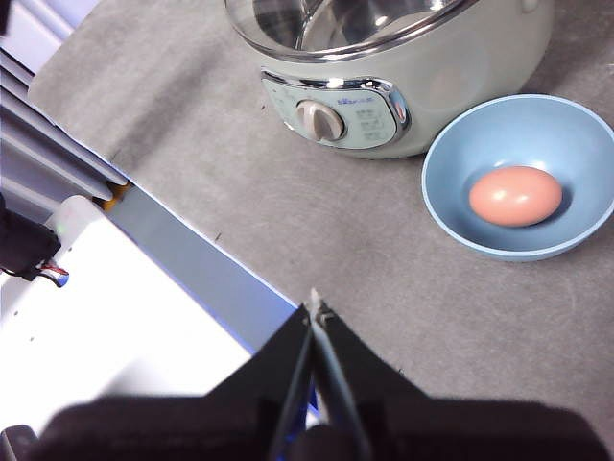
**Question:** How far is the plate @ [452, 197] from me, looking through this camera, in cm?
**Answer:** 33 centimeters, roughly.

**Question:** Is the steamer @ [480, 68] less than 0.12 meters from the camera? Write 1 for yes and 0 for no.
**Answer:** 0

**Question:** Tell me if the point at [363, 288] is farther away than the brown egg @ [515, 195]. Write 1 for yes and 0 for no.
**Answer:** 1

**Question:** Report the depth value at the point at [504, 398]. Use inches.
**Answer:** Estimated at 11 inches.

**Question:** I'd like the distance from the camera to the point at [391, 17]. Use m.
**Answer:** Estimated at 0.43 meters.

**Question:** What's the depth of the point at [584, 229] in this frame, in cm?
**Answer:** It's 27 centimeters away.

